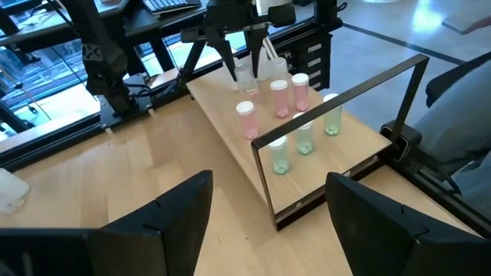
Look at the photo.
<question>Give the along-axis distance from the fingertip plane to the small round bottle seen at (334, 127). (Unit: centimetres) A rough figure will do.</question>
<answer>approx. 27 centimetres</answer>
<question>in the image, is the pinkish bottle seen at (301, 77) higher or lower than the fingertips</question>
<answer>higher</answer>
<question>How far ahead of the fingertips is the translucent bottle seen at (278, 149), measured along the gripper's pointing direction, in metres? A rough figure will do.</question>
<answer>approx. 0.20 metres</answer>
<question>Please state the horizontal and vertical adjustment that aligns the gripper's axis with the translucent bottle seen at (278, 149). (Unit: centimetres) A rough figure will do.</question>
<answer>right by 3 centimetres / down by 7 centimetres</answer>
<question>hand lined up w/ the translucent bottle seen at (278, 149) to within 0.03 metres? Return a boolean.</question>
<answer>false</answer>
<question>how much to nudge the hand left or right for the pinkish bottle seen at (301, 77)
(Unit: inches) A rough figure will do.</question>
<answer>right by 3 inches</answer>
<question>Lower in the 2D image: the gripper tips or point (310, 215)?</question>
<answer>point (310, 215)</answer>
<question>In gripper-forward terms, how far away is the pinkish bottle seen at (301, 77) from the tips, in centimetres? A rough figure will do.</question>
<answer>approx. 31 centimetres</answer>
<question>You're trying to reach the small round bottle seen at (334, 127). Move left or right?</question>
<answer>right</answer>
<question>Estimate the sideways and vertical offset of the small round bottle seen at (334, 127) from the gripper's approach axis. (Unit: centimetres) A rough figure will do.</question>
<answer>right by 12 centimetres / down by 6 centimetres</answer>
